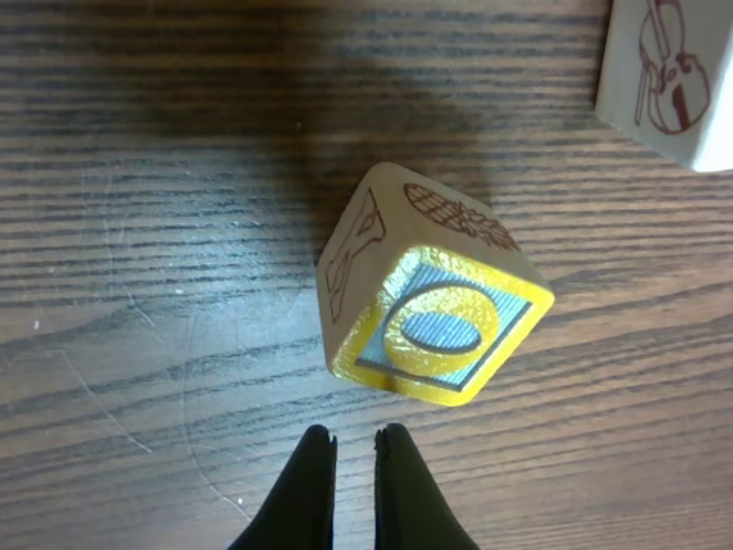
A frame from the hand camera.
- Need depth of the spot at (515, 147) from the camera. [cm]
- About 9.9 centimeters
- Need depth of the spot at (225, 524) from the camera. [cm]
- About 16.2 centimeters
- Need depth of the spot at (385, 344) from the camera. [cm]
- About 8.2 centimeters
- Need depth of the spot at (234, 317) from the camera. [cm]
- About 11.3 centimeters
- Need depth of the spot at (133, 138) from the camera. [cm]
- About 8.7 centimeters
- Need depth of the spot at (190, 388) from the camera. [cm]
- About 12.4 centimeters
